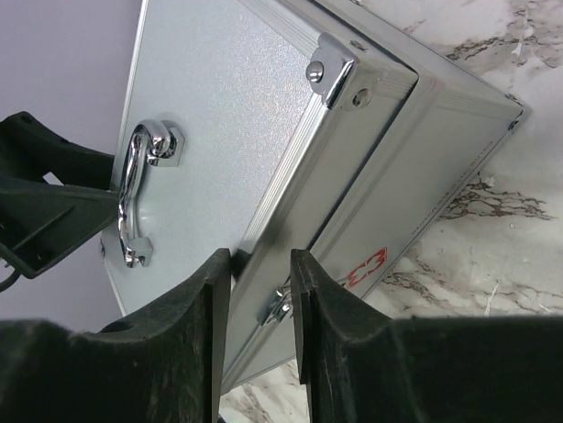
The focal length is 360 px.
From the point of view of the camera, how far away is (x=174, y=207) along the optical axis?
189 millimetres

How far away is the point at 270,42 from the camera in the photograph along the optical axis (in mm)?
123

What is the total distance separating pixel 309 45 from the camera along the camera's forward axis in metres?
0.110

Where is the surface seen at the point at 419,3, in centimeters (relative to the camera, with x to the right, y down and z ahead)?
(9.2, -13.9, 24.0)

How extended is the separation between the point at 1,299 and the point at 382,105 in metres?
0.643

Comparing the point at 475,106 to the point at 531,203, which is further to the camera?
the point at 531,203

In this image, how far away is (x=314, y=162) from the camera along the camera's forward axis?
12.2cm

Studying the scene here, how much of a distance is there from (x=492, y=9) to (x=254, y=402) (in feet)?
1.476

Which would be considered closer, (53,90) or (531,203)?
(531,203)

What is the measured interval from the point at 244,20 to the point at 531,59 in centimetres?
16.5

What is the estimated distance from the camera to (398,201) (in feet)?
0.611

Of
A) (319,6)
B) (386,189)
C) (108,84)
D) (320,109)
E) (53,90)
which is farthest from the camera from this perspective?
(108,84)

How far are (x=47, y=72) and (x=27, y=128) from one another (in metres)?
0.298

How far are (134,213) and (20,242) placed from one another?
3.23 inches

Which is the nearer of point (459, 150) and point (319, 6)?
point (319, 6)

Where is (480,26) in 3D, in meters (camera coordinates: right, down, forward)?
(0.118, -0.111, 0.214)

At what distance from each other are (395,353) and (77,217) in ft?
0.813

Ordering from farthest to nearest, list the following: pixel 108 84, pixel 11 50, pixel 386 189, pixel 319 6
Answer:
pixel 108 84 → pixel 11 50 → pixel 386 189 → pixel 319 6

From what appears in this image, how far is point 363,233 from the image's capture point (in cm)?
18.8

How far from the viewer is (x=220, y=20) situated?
142mm

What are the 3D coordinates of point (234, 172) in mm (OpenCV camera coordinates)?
(-19, -16, 146)

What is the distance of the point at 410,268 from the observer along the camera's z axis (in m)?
0.266

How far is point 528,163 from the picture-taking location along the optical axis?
0.203m
